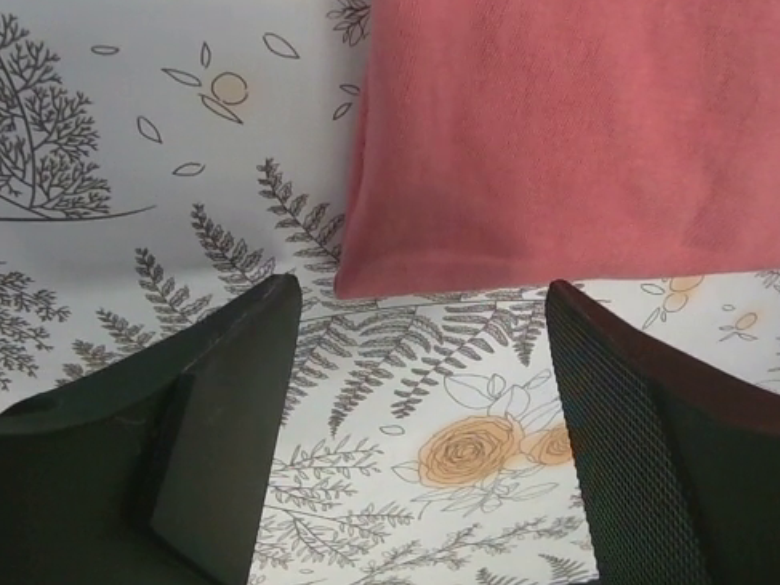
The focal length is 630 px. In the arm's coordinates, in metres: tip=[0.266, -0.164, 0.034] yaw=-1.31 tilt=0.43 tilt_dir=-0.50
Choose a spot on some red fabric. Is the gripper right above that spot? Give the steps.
Red fabric: at (662, 42)
Going straight down, the gripper lands at: (405, 267)
Offset right in the image ~ 0.058 m
Offset up in the image ~ 0.054 m
Image right, in the arm's axes = (cos(yaw), sin(yaw)) = (cos(-1.31), sin(-1.31)) = (0.258, -0.966)
Image up, in the arm's axes = (-sin(yaw), cos(yaw)) = (0.966, 0.258)
Move = offset right * image right + offset up * image up = 0.058 * (0.258, -0.966) + 0.054 * (0.966, 0.258) = (0.067, -0.042) m
Goal = tip + move = (0.266, -0.164) + (0.067, -0.042) = (0.333, -0.206) m
Distance to move = sqrt(0.067**2 + (-0.042)**2) = 0.079 m
Lined up (within 0.02 m)? 0.079 >= 0.02, so no
